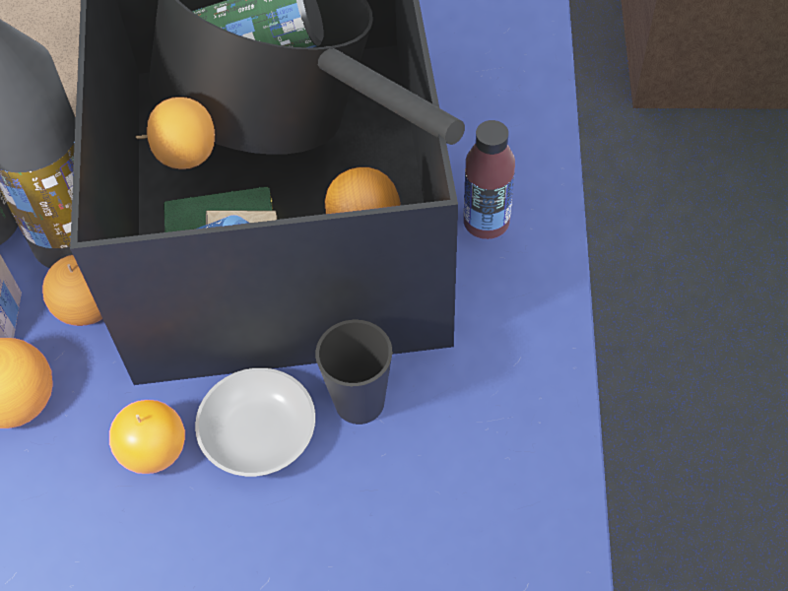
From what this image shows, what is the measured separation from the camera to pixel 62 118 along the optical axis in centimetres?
98.2

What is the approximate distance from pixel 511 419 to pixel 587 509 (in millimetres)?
106

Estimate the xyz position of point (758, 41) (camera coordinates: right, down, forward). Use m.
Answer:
(0.713, -0.496, 2.216)

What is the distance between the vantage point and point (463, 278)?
1107 millimetres

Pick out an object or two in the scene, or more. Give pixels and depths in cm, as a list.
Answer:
- pot (278, 79): 101.2 cm
- cup (356, 362): 102.2 cm

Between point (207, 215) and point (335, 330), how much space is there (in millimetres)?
165

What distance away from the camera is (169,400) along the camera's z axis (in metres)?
1.043

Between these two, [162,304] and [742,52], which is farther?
[742,52]

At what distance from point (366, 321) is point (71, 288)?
282 mm

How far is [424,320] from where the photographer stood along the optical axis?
101.9 centimetres

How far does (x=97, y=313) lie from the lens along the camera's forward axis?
1.058m

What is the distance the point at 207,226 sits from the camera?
974 millimetres

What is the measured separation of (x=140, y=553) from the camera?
964 millimetres

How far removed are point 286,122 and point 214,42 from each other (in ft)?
0.330

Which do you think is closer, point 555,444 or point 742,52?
point 555,444

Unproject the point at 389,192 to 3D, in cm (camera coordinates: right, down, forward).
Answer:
(-0.4, -9.1, 100.1)

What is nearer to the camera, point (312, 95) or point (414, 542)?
point (414, 542)

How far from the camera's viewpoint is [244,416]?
1.027 meters
